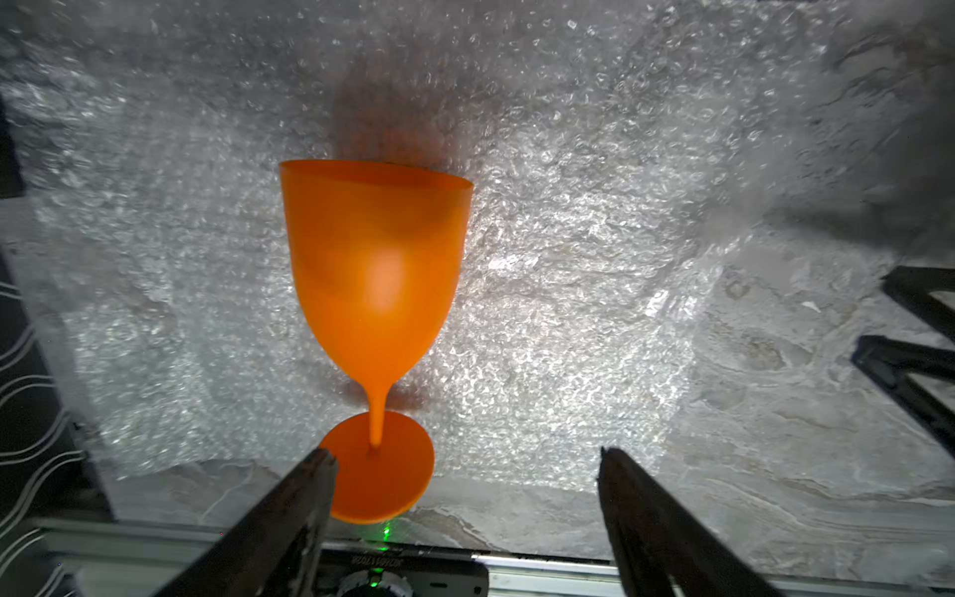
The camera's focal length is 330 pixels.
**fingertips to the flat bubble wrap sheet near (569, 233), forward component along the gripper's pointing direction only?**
About 13 cm

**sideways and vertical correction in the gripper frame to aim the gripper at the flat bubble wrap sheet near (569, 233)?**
Right by 6 cm, then up by 2 cm

